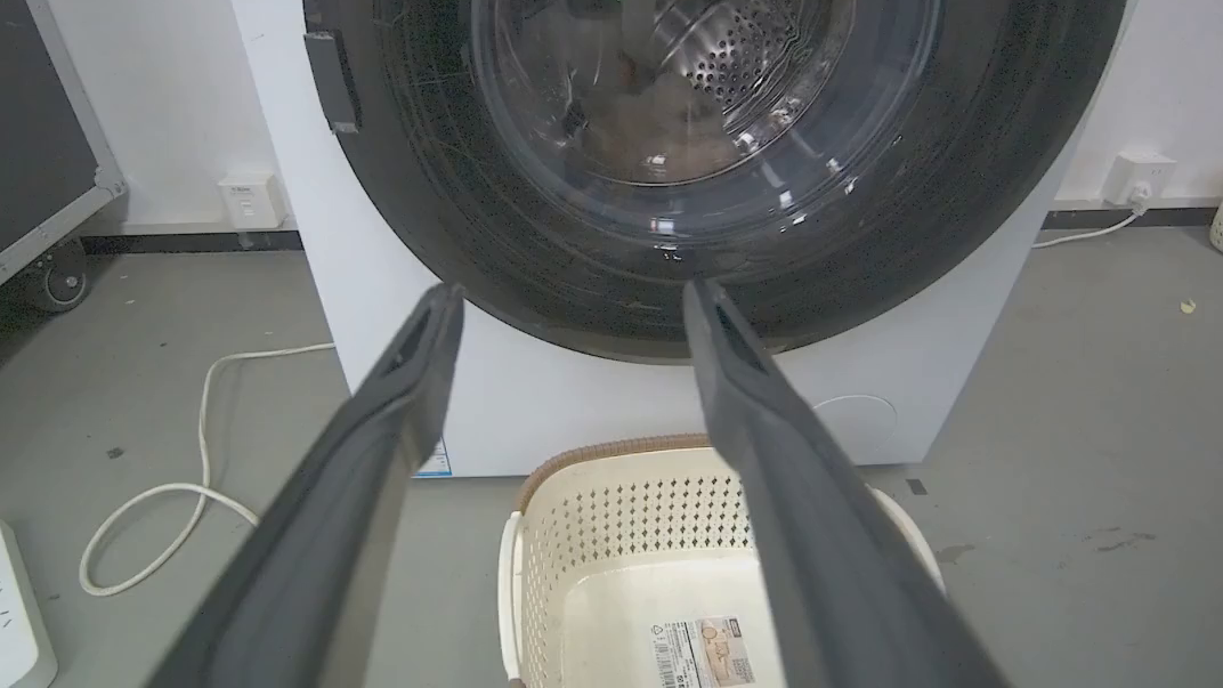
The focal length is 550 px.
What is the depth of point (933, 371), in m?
0.538
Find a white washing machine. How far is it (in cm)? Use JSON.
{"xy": [632, 79], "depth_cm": 41.4}
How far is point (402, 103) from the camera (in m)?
0.357
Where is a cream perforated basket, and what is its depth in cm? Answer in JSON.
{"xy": [626, 552], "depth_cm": 55.2}
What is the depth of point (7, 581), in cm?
50.8
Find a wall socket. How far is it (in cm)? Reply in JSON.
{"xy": [1139, 167], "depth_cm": 97.4}
